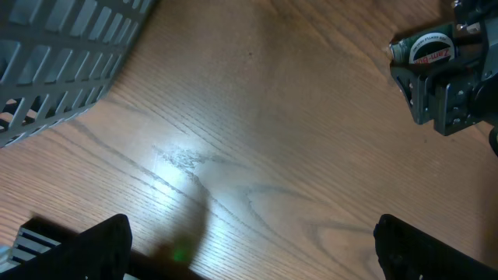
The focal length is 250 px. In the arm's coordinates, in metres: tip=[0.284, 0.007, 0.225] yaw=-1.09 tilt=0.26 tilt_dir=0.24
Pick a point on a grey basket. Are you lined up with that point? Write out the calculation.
Grey basket: at (68, 37)
Going straight down, the gripper lands at: (238, 129)
Error right in the picture ≈ -0.110 m
Error up in the picture ≈ 0.083 m
Picture right, in the arm's axes = (cos(yaw), sin(yaw)) = (cos(-1.09), sin(-1.09)) = (0.462, -0.887)
Picture up, in the arm's axes = (-sin(yaw), cos(yaw)) = (0.887, 0.462)
Move = error right × picture right + error up × picture up = -0.110 × (0.462, -0.887) + 0.083 × (0.887, 0.462) = (0.023, 0.136) m
Goal = tip + move = (0.284, 0.007) + (0.023, 0.136) = (0.307, 0.143) m
Distance to move = √(0.023² + 0.136²) = 0.138 m
Lined up (within 0.02 m)? 0.138 ≥ 0.02, so no
